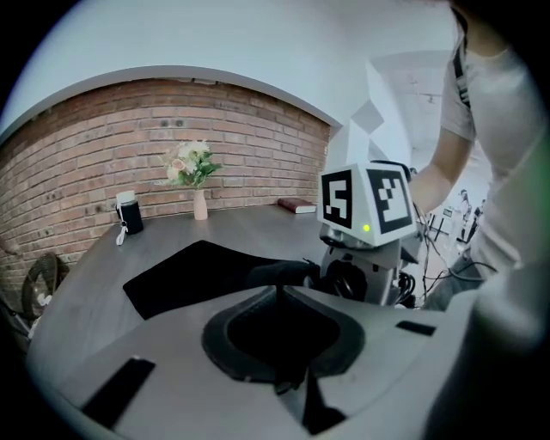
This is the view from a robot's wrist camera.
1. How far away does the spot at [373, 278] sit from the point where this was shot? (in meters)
I'd estimate 0.099 m.
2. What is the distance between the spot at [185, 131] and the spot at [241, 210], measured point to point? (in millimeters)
Around 500 mm, point to point.
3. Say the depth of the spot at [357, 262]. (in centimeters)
About 12.3 cm.
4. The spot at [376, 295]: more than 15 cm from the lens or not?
Nope
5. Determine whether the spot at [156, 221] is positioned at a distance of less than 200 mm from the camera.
Nope
